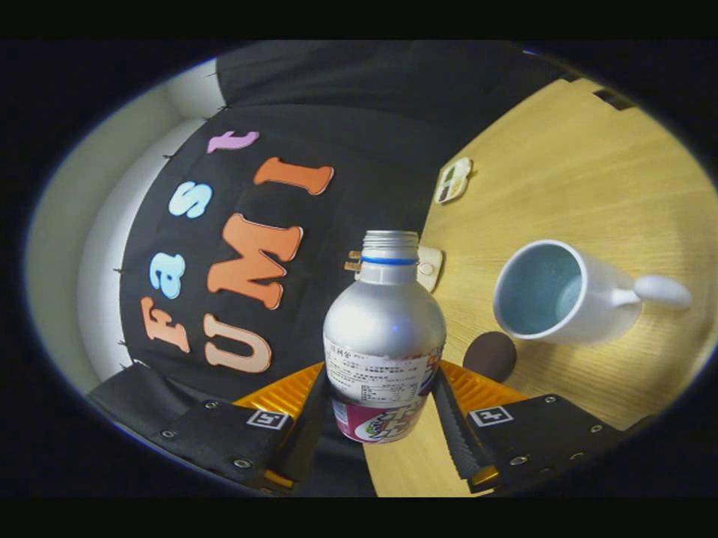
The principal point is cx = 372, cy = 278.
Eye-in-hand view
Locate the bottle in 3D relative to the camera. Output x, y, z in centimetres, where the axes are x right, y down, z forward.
0.5, 2.2, 10.0
